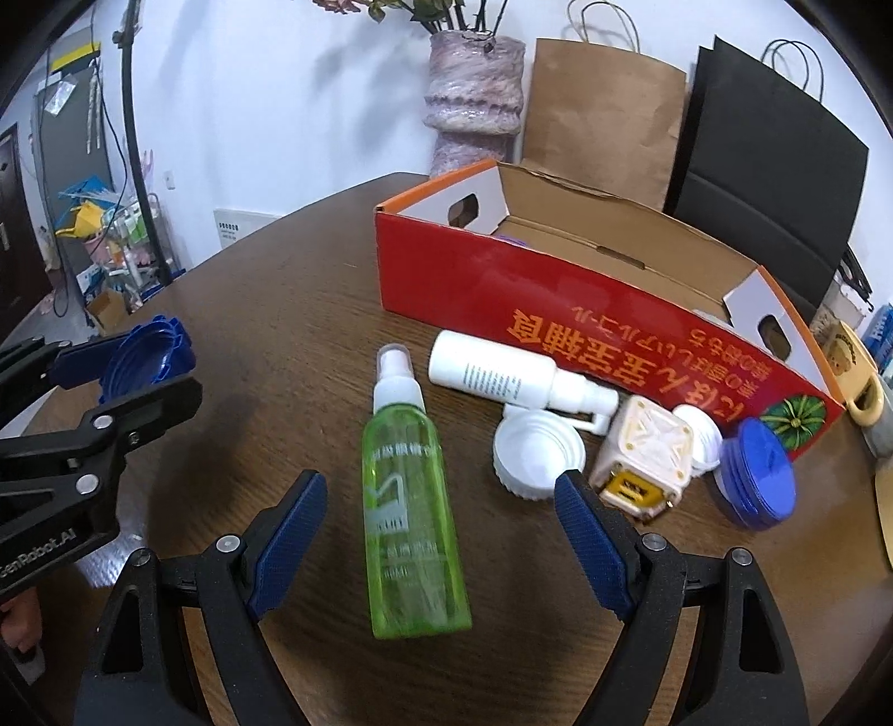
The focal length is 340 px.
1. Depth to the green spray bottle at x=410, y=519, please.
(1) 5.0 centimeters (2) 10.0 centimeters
(2)
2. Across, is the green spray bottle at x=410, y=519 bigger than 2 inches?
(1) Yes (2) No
(2)
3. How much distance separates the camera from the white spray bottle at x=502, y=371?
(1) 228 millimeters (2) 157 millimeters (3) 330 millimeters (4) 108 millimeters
(2)
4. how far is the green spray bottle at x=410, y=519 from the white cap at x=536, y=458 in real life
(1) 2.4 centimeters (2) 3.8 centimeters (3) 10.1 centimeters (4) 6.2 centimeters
(4)
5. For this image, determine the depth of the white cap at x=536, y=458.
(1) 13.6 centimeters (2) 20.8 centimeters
(1)
